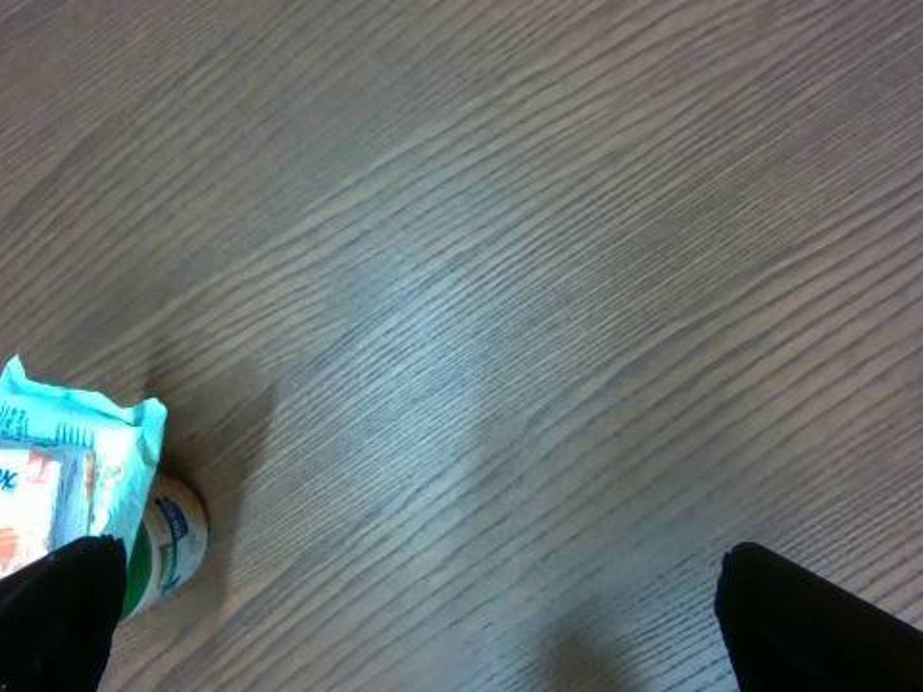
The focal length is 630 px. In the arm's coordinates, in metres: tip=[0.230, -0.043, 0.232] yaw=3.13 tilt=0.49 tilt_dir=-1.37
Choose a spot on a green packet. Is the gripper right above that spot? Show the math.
Green packet: at (47, 414)
Where the gripper would land: (474, 431)
Error right in the picture ≈ -0.170 m
Error up in the picture ≈ 0.013 m
Picture right, in the arm's axes = (cos(yaw), sin(yaw)) = (cos(3.13), sin(3.13)) = (-1.000, 0.012)
Picture up, in the arm's axes = (-sin(yaw), cos(yaw)) = (-0.012, -1.000)
Move = error right * picture right + error up * picture up = -0.170 * (-1.000, 0.012) + 0.013 * (-0.012, -1.000) = (0.170, -0.015) m
Goal = tip + move = (0.230, -0.043) + (0.170, -0.015) = (0.400, -0.058) m
Distance to move = sqrt(0.170^2 + (-0.015)^2) = 0.171 m
Lined up (within 0.02 m)? 0.171 >= 0.02, so no
